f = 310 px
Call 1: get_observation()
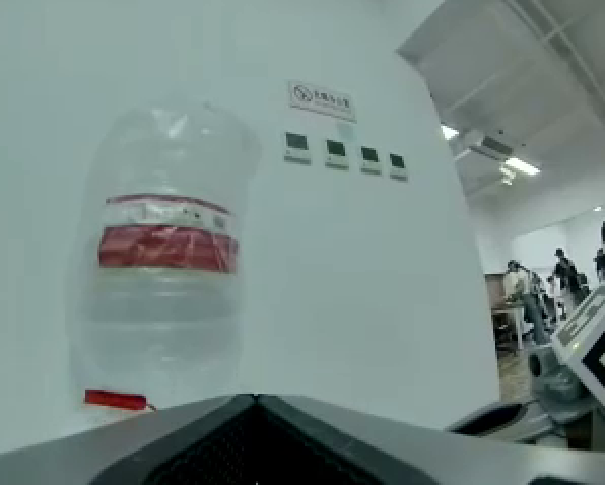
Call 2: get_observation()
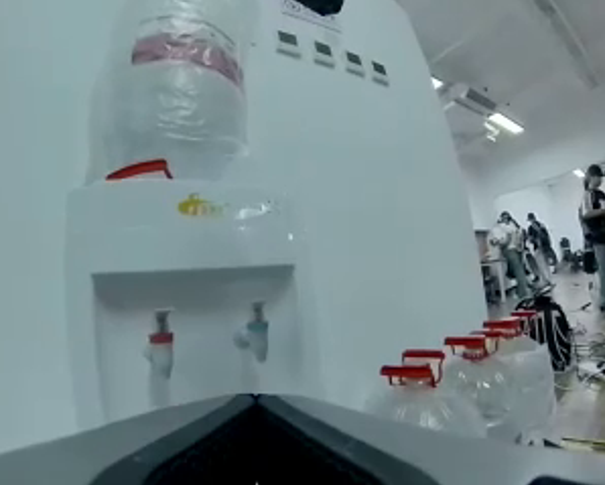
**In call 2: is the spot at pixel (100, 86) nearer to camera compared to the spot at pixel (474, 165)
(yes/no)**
Yes.

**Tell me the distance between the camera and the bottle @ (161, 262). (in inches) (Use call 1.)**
About 14.3 inches.

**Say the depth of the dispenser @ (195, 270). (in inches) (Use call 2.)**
About 12.9 inches.

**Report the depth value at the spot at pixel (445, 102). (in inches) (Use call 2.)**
About 165.9 inches.

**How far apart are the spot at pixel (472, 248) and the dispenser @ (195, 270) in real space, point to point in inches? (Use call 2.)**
About 47.3 inches.

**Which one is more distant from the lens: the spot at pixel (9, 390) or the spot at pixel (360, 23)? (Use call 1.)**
The spot at pixel (360, 23).

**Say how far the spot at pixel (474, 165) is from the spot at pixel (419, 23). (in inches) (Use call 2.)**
About 169.9 inches.

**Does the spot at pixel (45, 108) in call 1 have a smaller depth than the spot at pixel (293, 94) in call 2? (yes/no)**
Yes.

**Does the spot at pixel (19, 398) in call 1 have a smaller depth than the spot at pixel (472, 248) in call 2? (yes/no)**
Yes.

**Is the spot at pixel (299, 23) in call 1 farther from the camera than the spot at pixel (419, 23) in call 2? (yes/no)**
No.

